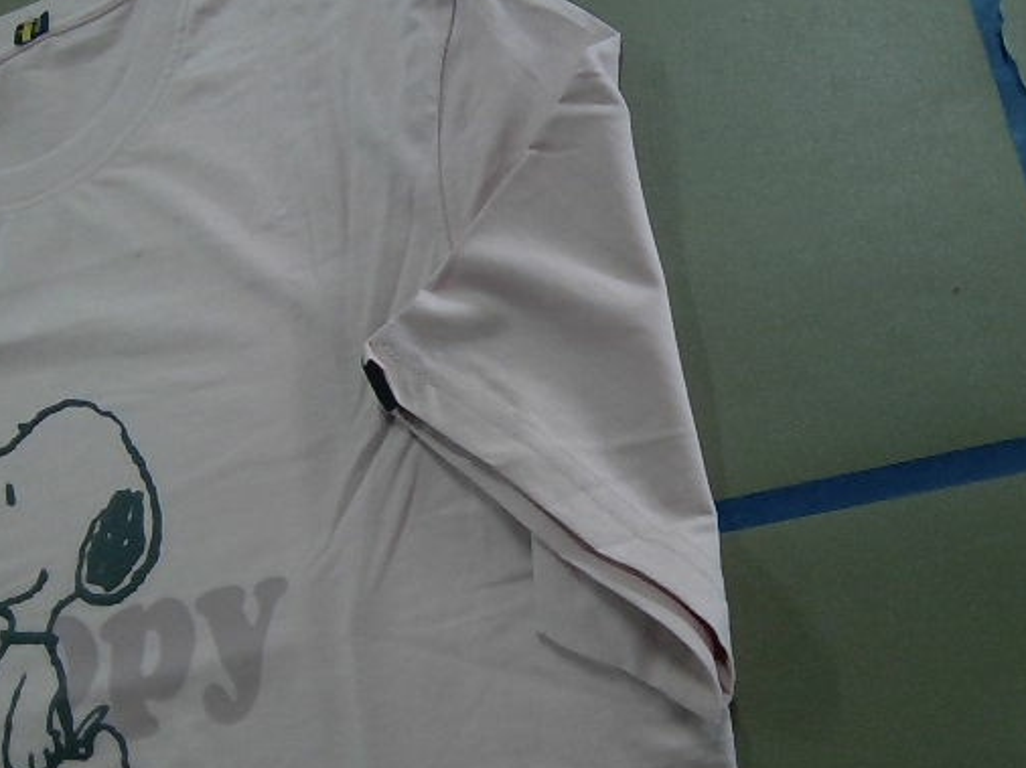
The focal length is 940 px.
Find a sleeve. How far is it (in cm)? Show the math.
Position in the image: (534, 359)
Opposite edges: (454, 15), (584, 654)
Apparent span = √((584 − 454)² + (654 − 15)²) = 652 px
True span ≈ 23.3 cm
Distance from the camera = focal length × true span ÷ apparent span = 940 × 23.3 ÷ 652 = 33.6 cm
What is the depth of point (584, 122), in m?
0.324
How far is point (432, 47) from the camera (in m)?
0.349
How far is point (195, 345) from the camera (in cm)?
34.8
